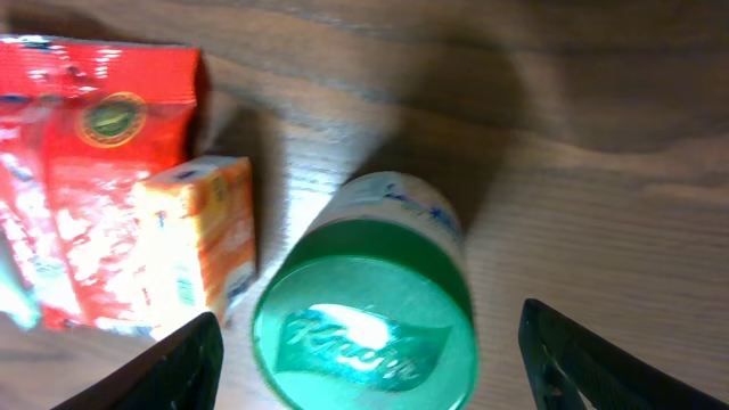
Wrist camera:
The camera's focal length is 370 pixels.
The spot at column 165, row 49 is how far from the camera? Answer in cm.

16.8 cm

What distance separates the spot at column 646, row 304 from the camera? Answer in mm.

169 mm

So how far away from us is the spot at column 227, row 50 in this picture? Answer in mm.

167 mm

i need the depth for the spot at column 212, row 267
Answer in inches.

6.0 in

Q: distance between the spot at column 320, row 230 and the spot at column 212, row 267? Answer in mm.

61 mm

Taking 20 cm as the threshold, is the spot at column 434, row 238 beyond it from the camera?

nope

